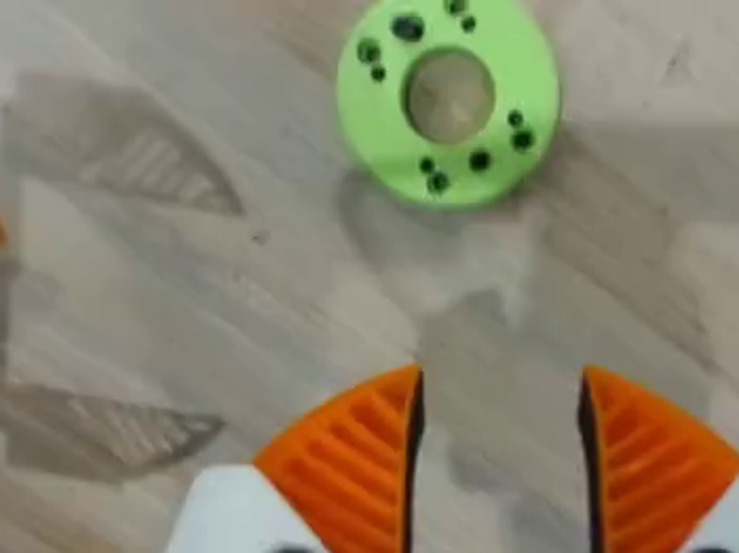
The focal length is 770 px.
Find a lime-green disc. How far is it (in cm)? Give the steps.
Pixel: (465, 172)
Endpoints: (338, 104), (558, 104)
Size in the image = 558 - 338 = 220 px
True size ≈ 8.7 cm
Depth = focal length × true size / size in the image = 770 × 8.7 / 220 = 30.4 cm
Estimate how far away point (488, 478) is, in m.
0.366
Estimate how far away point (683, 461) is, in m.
0.164
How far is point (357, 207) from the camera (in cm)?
33.6
